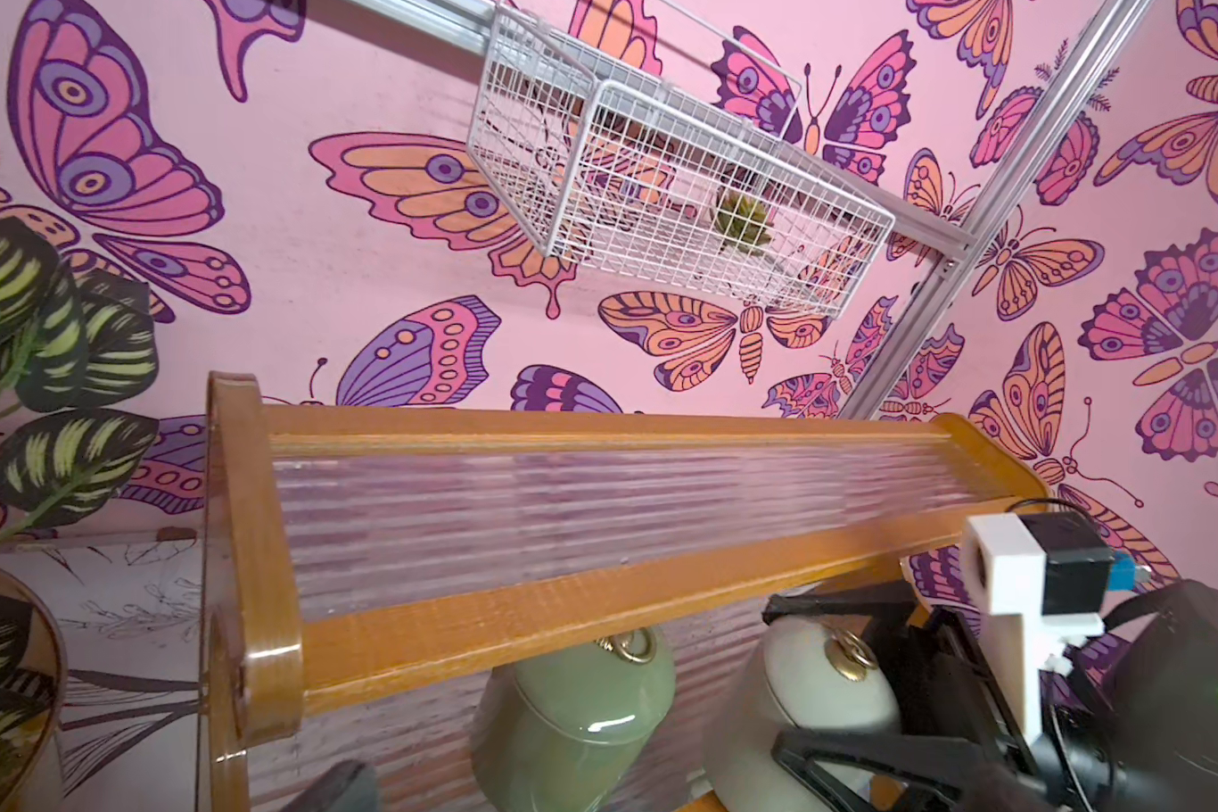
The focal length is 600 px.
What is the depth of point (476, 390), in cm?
57.2
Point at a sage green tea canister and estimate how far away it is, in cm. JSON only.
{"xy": [573, 708], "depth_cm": 23.1}
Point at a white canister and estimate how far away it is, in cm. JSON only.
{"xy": [811, 682], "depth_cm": 27.2}
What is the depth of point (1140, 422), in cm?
67.9
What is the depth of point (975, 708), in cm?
25.6
